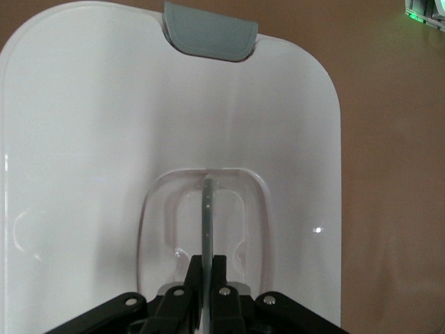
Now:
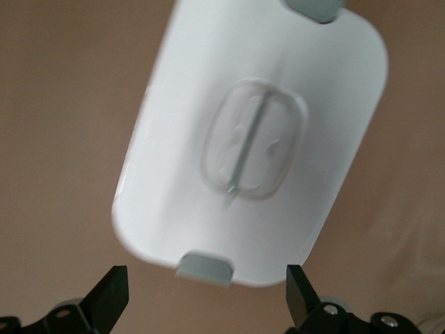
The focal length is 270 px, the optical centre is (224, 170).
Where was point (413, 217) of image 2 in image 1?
[379, 241]
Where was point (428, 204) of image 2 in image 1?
[389, 224]
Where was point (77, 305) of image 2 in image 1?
on the gripper
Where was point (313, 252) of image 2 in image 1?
hidden
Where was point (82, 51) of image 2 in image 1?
out of view
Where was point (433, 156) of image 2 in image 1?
[380, 177]
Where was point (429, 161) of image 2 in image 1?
[377, 183]
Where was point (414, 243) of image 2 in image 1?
[388, 267]
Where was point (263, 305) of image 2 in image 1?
out of view
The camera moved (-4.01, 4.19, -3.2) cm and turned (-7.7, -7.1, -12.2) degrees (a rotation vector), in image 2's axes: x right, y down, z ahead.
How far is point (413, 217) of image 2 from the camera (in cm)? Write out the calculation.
Match in image 1: (379, 241)
Lens distortion: small
With the camera's turn undone = (379, 241) rotated by (7.7, 7.1, 12.2) degrees = (404, 243)
Disparity in y = 243 - 217 = 26 px
Pixels from centre = 243 - 170 = 73 px
Depth = (focal length * move down - pixels from centre * move ahead) / disparity = (270 * 4.19 - 73 * (-3.2)) / 26 = (1131.3 - (-233.6)) / 26 = 1364.9 / 26 = 52.5 cm
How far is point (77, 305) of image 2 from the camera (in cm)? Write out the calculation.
Match in image 1: it moves with the camera, so can't triangulate
Estimated depth ≈ 11.2 cm
